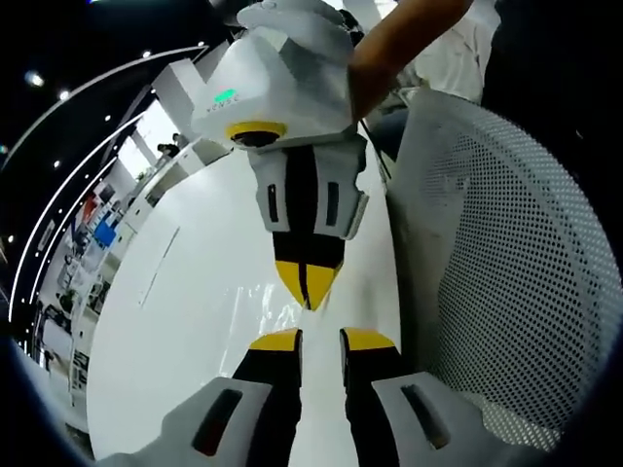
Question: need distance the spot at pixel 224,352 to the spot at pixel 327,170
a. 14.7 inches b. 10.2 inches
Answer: b

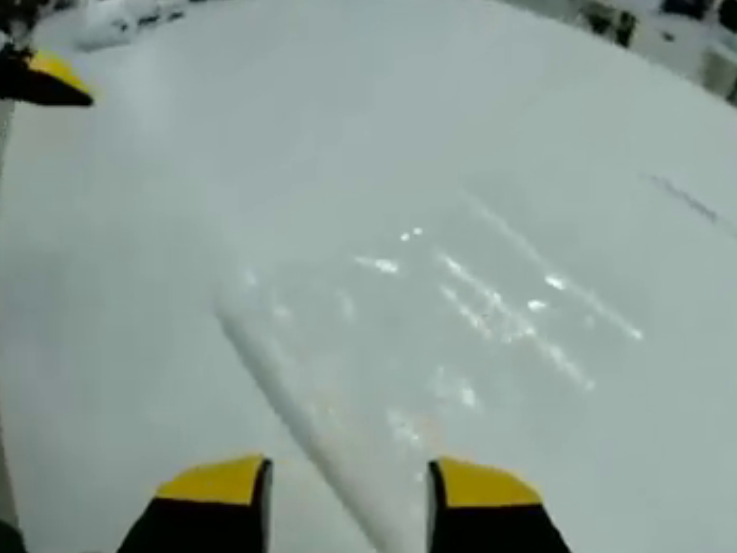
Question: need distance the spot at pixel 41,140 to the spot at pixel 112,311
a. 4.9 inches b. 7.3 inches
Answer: b

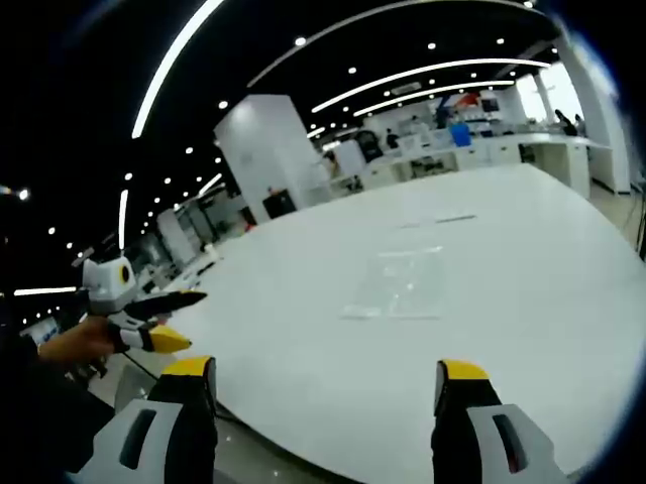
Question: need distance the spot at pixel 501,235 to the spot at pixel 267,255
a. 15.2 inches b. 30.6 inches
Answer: b

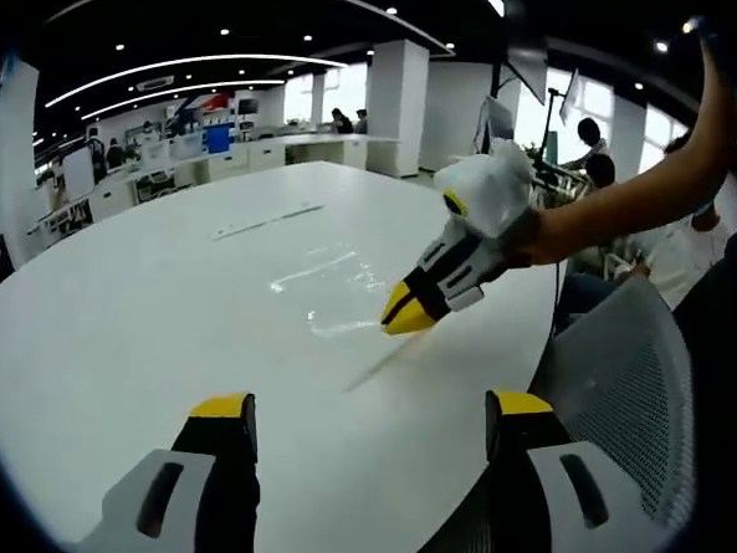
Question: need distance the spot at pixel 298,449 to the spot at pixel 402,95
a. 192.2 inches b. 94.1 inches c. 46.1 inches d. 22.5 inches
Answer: a

